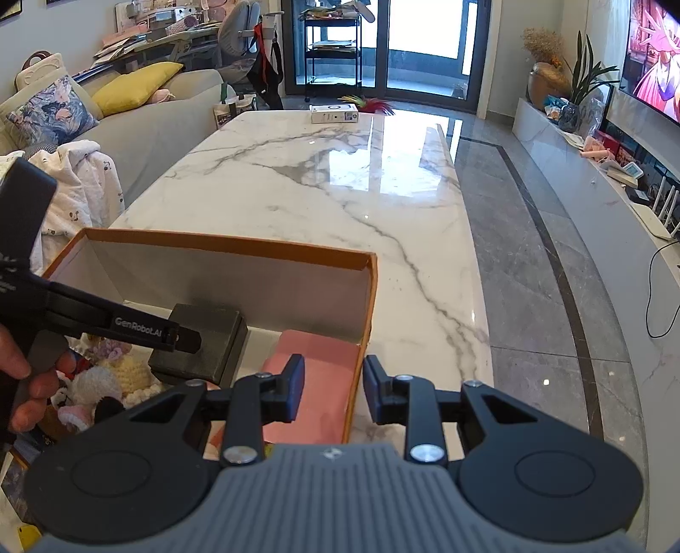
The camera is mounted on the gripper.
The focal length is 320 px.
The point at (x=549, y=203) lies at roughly 1.255 metres from the camera.
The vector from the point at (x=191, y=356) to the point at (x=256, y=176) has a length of 0.382 metres.
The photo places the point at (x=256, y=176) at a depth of 0.528 metres.
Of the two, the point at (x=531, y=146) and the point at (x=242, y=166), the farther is the point at (x=531, y=146).
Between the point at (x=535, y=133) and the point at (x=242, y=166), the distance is 1.929 metres.
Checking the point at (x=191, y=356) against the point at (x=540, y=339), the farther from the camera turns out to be the point at (x=540, y=339).
